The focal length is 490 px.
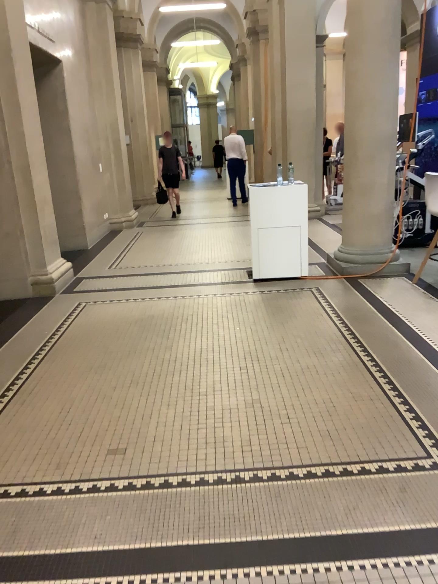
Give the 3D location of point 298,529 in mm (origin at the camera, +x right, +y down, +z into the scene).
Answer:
(307, 926, 1851)

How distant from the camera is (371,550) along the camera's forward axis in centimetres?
174

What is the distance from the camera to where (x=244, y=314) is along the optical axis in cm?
423

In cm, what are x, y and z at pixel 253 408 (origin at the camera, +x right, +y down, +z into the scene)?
(20, 69, 272)

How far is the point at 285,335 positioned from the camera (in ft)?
12.2

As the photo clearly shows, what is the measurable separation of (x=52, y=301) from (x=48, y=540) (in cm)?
332

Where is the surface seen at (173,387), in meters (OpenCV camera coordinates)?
(-0.28, 0.63, 3.02)

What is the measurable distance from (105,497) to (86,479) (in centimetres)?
17

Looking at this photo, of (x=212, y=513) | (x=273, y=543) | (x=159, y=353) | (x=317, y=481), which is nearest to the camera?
(x=273, y=543)

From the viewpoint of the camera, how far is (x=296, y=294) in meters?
4.68

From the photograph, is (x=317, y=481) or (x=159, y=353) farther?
(x=159, y=353)

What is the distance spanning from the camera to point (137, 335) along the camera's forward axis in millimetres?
3902

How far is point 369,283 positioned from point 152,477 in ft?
11.0

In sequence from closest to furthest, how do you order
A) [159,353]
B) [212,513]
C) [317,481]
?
[212,513]
[317,481]
[159,353]

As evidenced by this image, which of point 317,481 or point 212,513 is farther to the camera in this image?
point 317,481

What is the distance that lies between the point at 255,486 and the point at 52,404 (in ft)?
4.63

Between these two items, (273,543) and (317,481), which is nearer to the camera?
(273,543)

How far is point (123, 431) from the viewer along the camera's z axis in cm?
258

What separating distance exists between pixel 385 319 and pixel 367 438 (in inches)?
66.9

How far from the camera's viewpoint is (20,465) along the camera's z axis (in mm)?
2346

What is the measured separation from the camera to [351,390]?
285 centimetres

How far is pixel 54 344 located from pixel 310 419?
216 cm

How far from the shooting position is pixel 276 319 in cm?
407
